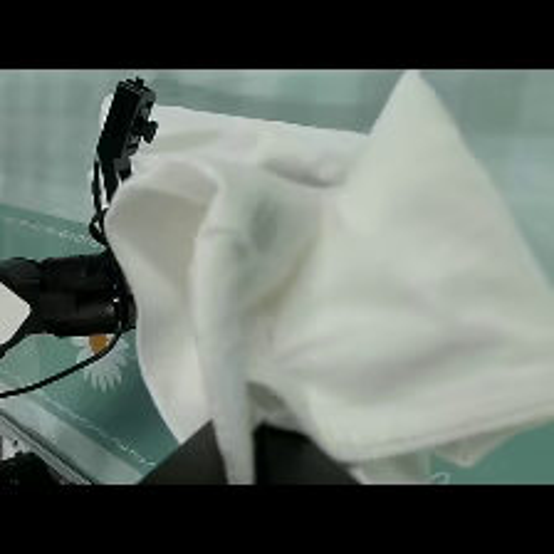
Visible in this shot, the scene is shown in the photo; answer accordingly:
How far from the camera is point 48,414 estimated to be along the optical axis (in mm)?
780

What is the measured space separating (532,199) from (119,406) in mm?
489

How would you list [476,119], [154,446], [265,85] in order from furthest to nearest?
[154,446] > [265,85] > [476,119]

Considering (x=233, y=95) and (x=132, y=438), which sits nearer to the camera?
(x=233, y=95)

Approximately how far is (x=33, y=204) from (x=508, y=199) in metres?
0.59

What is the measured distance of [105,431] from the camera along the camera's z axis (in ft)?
2.27

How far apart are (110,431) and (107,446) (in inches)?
0.84

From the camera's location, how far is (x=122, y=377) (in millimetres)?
656

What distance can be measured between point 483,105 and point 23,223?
0.60 metres

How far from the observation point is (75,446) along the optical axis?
0.74 m

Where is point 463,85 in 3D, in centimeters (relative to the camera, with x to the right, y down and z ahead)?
(14.0, -14.0, 35.8)

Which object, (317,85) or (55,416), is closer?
(317,85)

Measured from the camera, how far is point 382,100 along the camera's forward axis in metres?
0.40

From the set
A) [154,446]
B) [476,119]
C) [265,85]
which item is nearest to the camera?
[476,119]

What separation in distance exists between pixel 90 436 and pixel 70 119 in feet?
1.26

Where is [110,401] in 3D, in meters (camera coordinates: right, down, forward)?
(-0.156, 0.112, 0.679)

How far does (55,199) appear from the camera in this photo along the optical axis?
70.1 centimetres

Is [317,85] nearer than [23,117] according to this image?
Yes

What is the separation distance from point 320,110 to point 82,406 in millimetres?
476

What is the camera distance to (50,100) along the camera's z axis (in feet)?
2.23

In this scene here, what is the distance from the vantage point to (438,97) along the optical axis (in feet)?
1.19

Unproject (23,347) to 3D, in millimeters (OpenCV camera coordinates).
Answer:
(-308, 56, 807)

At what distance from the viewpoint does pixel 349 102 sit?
414mm
